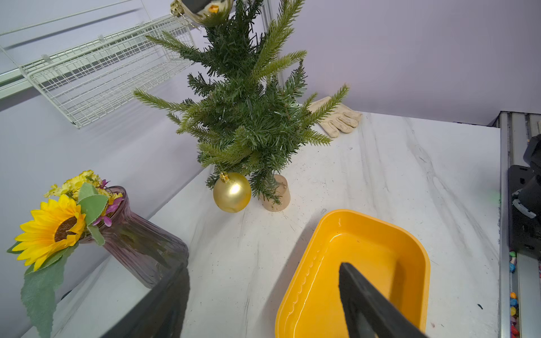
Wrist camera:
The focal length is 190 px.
### With 450 millimetres more along my pointing direction, would I still be short of the tree? Yes or no?
No

### How big is the sideways gap from the hand to the tree, and which way? Reply in plain English.
The side-to-side move that centers the gripper on the tree is 33 millimetres left.

### how far is the tray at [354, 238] away from the gripper tips
Reply in plain English.
The distance separating the tray from the fingertips is 347 millimetres.

### Is the matte gold ornament at [232, 193] less than 100 millimetres away from the gripper tips or not? Yes or no?
No

